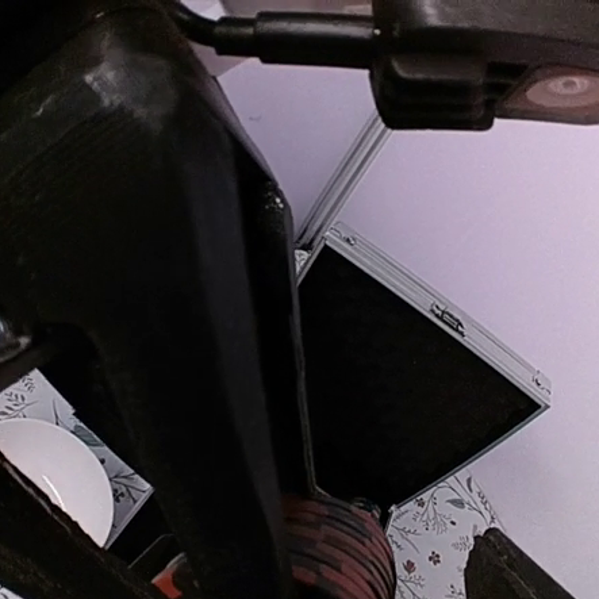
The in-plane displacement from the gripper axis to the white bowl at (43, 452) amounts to 20.8cm left and 12.4cm down.
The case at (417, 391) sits 27.0cm from the gripper's fingertips.
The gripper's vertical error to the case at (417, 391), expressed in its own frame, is 11.3cm down.
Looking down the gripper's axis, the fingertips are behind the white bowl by 15.9cm.
